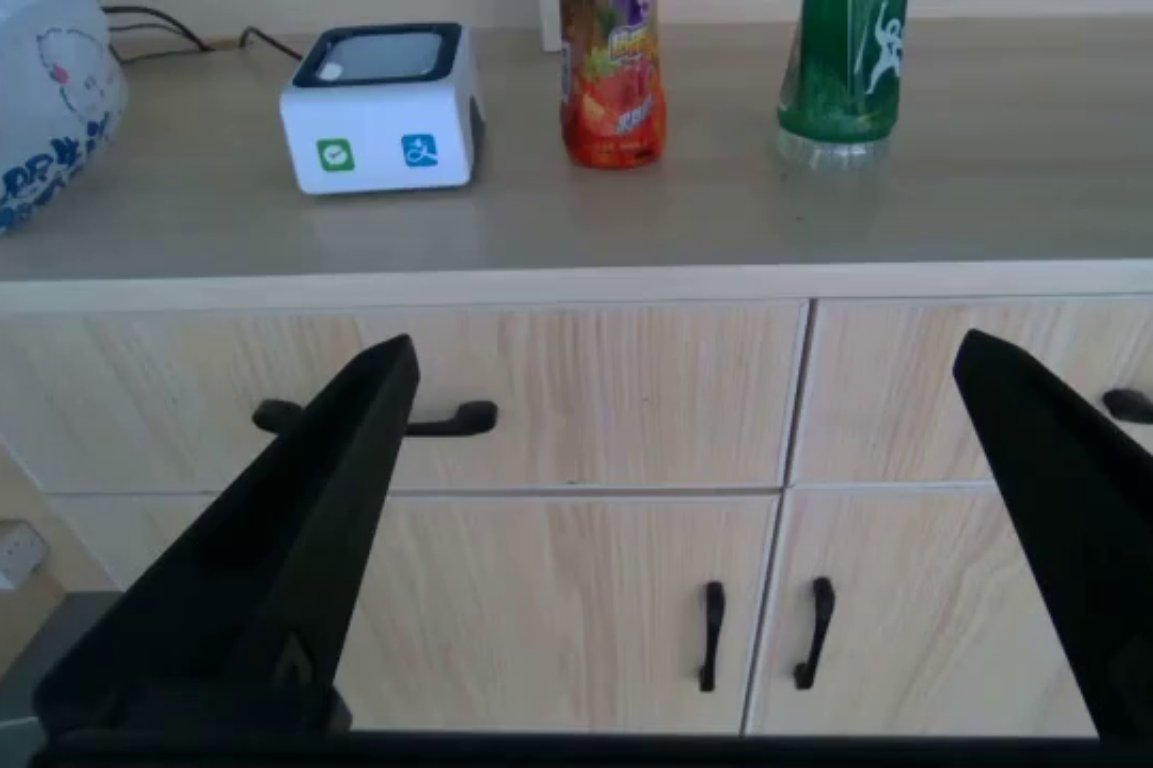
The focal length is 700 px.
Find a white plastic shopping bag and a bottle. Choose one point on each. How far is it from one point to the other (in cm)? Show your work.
White plastic shopping bag: at (41, 94), depth ≈ 39.4 cm
Bottle: at (611, 54), depth ≈ 35.6 cm
Difference across the image ≈ 32.4 cm
Depth difference = 39.4 - 35.6 = 3.8 cm
Distance = √(difference across the image² + depth difference²) = √(32.4² + 3.8²) = 32.6 cm
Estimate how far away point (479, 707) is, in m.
0.581
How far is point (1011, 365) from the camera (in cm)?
10.8
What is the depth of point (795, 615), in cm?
50.2
